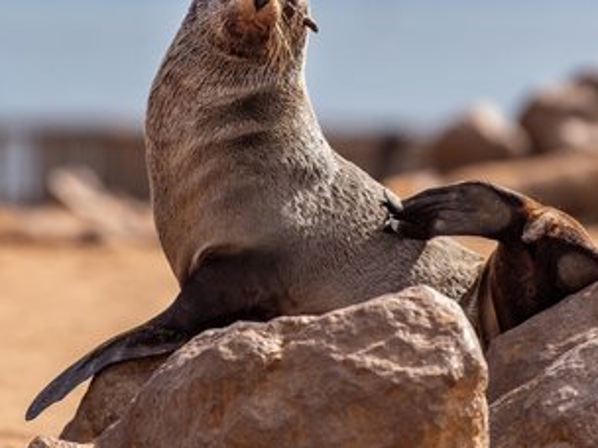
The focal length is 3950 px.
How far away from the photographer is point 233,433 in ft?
29.3

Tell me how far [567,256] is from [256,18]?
1265mm

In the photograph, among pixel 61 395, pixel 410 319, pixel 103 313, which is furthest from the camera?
pixel 103 313

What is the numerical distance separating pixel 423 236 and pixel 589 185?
18.4 metres

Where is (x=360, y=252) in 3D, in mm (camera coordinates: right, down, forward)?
(181, 83, 11563)

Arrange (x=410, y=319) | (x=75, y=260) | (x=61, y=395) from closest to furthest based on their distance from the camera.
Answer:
1. (x=410, y=319)
2. (x=61, y=395)
3. (x=75, y=260)

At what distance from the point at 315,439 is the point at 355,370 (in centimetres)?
19

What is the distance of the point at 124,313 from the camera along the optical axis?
23.6 meters

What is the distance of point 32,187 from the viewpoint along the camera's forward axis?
38541mm

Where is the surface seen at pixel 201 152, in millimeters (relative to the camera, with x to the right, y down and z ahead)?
(-290, -214, 11769)

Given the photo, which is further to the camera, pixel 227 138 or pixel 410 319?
pixel 227 138

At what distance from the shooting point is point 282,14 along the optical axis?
11921 mm

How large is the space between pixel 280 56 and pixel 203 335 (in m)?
2.63

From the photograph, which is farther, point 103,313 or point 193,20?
point 103,313

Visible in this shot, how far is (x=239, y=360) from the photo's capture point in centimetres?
908

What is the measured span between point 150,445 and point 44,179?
96.5 feet

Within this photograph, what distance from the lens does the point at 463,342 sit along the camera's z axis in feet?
29.1

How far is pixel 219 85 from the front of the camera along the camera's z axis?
11.9m

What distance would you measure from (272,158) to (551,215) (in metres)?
0.95

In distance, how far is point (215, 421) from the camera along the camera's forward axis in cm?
903

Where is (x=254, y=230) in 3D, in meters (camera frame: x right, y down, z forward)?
(-0.13, 0.02, 11.29)

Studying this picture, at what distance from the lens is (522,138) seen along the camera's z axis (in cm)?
3415

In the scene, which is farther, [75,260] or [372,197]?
[75,260]
